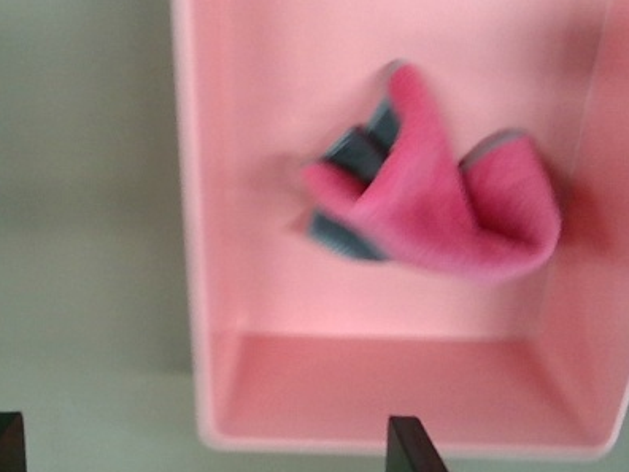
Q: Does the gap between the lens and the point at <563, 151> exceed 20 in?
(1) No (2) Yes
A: 1
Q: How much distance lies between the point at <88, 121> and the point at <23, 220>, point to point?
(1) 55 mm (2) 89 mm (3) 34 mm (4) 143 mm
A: 2
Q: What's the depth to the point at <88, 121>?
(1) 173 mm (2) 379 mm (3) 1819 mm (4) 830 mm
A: 2
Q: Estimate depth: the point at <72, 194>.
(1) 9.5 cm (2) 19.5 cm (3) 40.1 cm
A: 3
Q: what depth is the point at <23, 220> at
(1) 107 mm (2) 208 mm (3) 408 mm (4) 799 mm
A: 3
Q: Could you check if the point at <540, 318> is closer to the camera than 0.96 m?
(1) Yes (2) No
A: 1
